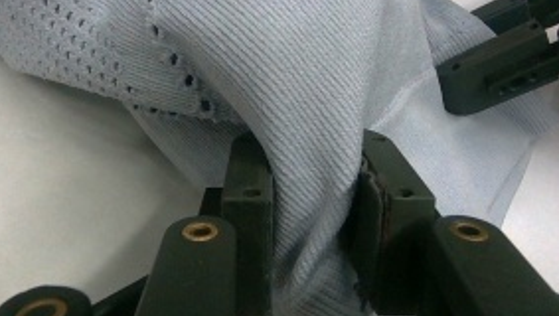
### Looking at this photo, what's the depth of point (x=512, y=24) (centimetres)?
17.4cm

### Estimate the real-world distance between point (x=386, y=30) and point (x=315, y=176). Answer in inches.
2.0in

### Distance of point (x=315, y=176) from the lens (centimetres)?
8.9cm

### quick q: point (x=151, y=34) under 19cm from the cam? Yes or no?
Yes

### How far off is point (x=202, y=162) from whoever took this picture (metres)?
0.112m

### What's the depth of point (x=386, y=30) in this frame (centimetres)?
11.5cm

